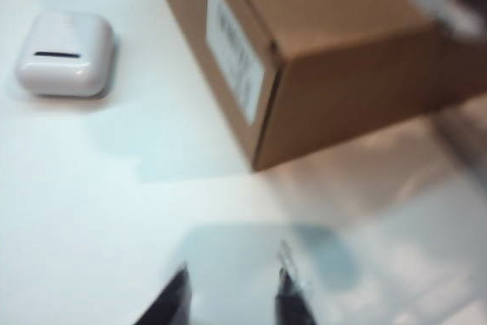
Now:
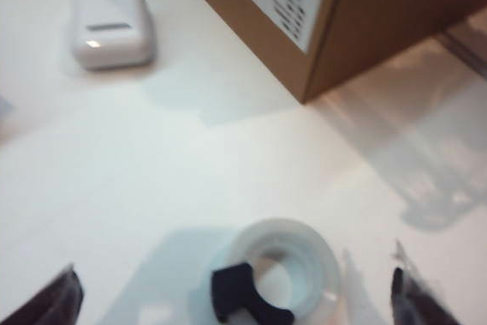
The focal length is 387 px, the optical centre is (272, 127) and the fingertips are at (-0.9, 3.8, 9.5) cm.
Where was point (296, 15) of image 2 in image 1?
[245, 85]
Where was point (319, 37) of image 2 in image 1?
[263, 114]
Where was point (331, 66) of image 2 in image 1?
[281, 142]
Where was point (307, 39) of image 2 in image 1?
[253, 113]
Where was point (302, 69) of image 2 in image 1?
[251, 139]
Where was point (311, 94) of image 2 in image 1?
[264, 164]
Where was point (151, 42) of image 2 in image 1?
[105, 75]
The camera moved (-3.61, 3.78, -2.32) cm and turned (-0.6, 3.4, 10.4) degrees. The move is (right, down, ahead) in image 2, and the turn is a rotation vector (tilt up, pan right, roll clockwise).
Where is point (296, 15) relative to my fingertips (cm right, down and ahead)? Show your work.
Match in image 1: (245, 85)
Lens distortion: small
Without the rotation = (245, 85) rotated by (0.6, -3.4, -10.4) degrees = (214, 88)
Shift in x = 214 - 296 = -82 px
Pixels from centre = 214 - 272 = -58 px
Depth = (focal length * move right - pixels from centre * move ahead) / shift = (387 * (-3.61) - (-58) * (-2.32)) / (-82) = (-1397.07 - 134.56) / (-82) = -1531.63 / (-82) = 18.7 cm
Right of the camera = (x - centre x) * depth / focal length = (296 - 272) * 18.7 / 387 = 1.2 cm
Down from the camera = (y - centre y) * depth / focal length = (15 - 127) * 18.7 / 387 = -5.4 cm
Offset = (right, down, depth) - fingertips = (1.2, -5.4, 18.7) - (-0.9, 3.8, 9.5) = (2.1, -9.2, 9.2) cm
Between the fingers? no
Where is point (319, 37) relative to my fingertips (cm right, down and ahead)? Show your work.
Match in image 1: (263, 114)
Lens distortion: small
Without the rotation = (263, 114) rotated by (0.6, -3.4, -10.4) degrees = (238, 114)
Shift in x = 238 - 319 = -81 px
Pixels from centre = 238 - 272 = -34 px
Depth = (focal length * move right - pixels from centre * move ahead) / shift = (387 * (-3.61) - (-34) * (-2.32)) / (-81) = (-1397.07 - 78.88) / (-81) = -1475.95 / (-81) = 18.2 cm
Right of the camera = (x - centre x) * depth / focal length = (319 - 272) * 18.2 / 387 = 2.2 cm
Down from the camera = (y - centre y) * depth / focal length = (37 - 127) * 18.2 / 387 = -4.2 cm
Offset = (right, down, depth) - fingertips = (2.2, -4.2, 18.2) - (-0.9, 3.8, 9.5) = (3.1, -8.0, 8.7) cm
Between the fingers? no
